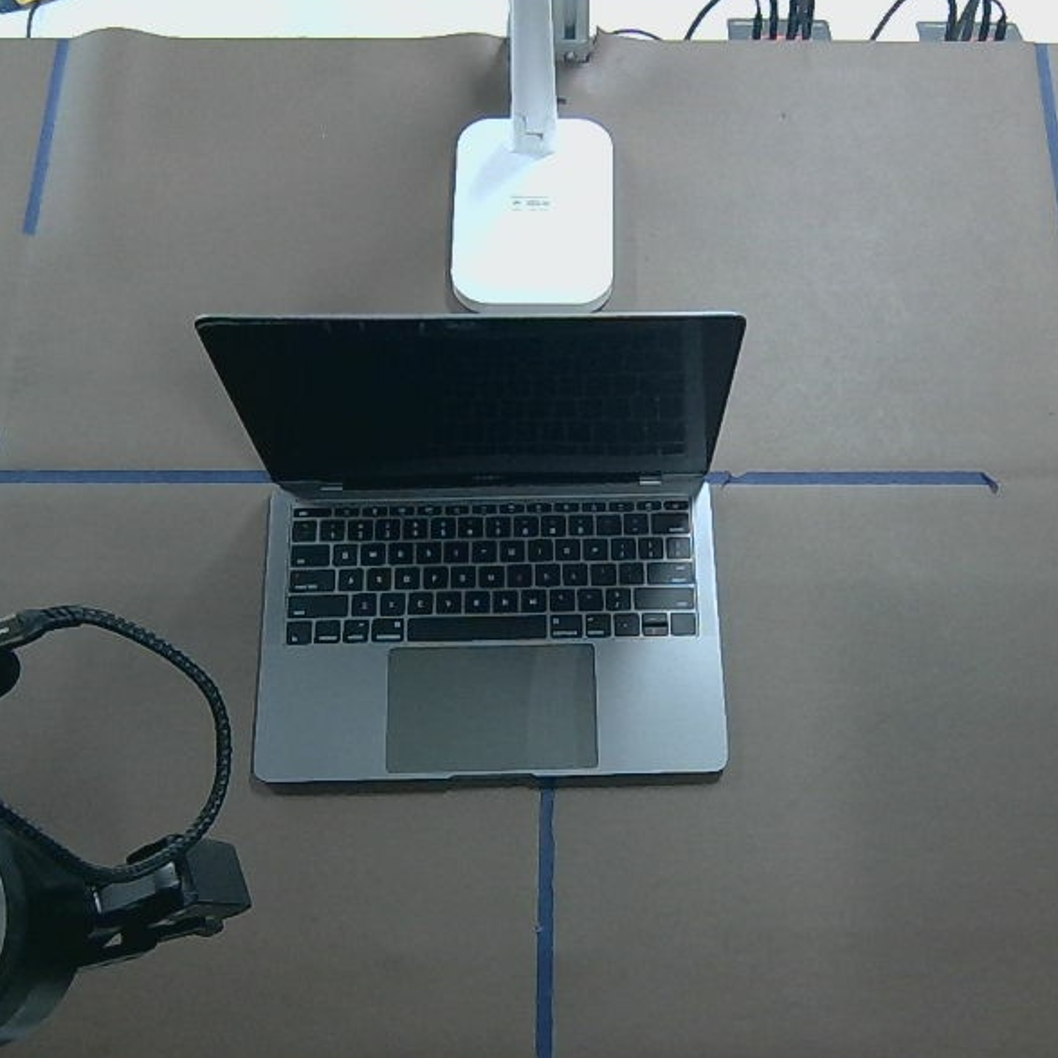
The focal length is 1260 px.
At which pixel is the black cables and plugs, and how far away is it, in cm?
(972, 17), 113.3 cm
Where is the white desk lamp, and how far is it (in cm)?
(532, 190), 96.1 cm
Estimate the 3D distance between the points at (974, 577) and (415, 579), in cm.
38.5
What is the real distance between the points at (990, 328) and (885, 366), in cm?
8.7
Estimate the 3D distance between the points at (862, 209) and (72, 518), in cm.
63.6
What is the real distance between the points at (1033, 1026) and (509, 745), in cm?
36.6
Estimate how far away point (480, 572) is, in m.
0.859
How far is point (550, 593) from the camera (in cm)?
85.6
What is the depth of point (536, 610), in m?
0.853
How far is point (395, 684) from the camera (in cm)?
83.4
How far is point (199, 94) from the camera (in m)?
1.016
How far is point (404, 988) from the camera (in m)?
0.773
